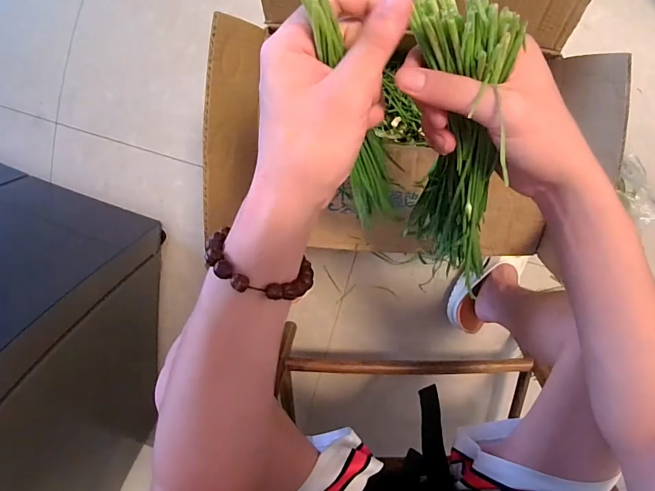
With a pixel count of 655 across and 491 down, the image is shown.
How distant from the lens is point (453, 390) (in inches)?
42.38

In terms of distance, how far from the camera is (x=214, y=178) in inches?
15.13

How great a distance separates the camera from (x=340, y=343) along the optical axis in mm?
947

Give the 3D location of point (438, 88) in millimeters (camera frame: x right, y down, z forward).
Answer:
(58, -83, 206)

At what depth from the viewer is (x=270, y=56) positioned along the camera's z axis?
20.6cm

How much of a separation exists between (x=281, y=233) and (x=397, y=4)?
134 millimetres

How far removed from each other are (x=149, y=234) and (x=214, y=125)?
522 millimetres

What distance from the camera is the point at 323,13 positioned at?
0.188 meters

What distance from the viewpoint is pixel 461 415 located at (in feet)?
3.542

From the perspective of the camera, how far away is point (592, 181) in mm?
209

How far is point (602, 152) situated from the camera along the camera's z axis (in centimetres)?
37.4

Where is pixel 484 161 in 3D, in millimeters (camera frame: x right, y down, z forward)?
(99, -53, 250)

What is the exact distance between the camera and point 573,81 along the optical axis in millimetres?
402

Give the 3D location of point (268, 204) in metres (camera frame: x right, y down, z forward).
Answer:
(-0.032, -0.021, 0.221)

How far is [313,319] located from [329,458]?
516 mm
